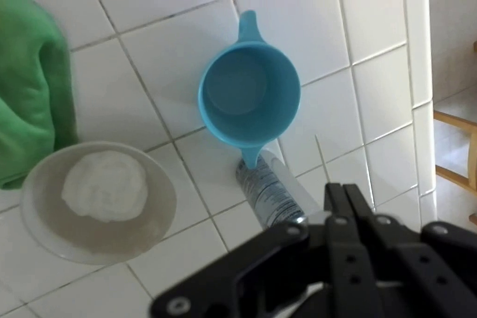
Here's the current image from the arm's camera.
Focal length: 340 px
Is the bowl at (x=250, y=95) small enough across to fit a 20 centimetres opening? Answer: yes
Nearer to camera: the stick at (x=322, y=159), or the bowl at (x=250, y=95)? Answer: the bowl
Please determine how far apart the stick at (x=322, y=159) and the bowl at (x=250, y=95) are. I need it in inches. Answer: 5 inches
